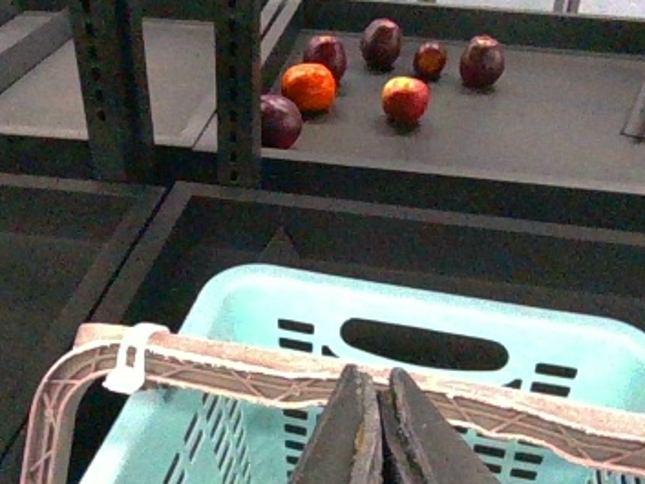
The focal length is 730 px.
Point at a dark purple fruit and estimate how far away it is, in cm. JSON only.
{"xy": [382, 33], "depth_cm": 139.7}
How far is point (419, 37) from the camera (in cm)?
157.5
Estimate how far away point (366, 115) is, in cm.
121.7
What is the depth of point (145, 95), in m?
0.840
